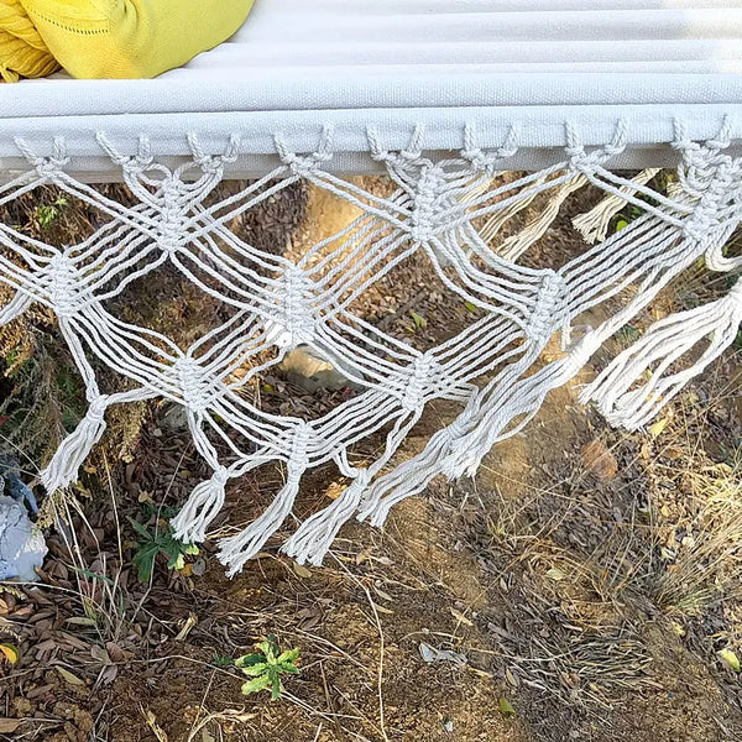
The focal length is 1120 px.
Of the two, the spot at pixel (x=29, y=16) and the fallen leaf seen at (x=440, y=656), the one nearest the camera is the spot at pixel (x=29, y=16).
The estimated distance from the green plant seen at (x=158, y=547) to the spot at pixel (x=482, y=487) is 1.6 feet.
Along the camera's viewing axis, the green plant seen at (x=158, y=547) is 4.6 feet out.
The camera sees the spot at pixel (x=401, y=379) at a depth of 3.4 feet.
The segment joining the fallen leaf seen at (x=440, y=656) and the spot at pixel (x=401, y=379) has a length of 1.7 feet.
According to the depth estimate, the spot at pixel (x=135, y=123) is 3.1 feet from the camera.
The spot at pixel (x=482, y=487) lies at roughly 5.4 feet from the camera.
